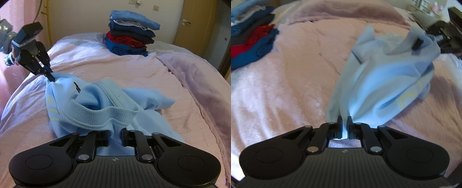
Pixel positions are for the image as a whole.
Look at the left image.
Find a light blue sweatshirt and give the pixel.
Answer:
(101, 104)

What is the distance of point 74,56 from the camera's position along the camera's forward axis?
0.486m

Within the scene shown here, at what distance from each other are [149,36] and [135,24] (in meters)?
0.107

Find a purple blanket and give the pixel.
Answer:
(202, 81)

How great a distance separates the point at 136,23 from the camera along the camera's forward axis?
1.425ft

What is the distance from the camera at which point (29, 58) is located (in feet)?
0.722

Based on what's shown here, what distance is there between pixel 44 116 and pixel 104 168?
10.52 inches

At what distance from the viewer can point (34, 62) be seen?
23.9 centimetres

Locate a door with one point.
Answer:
(193, 24)

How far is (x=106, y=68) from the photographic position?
461 millimetres

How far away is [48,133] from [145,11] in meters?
1.711

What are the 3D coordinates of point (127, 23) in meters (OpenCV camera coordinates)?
(0.074, -0.394, 0.437)

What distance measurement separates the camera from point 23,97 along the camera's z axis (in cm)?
27.2

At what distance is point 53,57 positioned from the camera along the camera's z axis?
455 millimetres

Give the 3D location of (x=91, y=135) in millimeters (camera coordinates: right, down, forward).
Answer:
(-18, 29, 88)

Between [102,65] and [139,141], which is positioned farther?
[102,65]

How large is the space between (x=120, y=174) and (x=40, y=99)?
0.333 m

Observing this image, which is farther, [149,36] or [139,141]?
[149,36]

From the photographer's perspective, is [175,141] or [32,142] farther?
[32,142]

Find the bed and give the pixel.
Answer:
(130, 68)

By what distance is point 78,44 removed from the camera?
0.576m
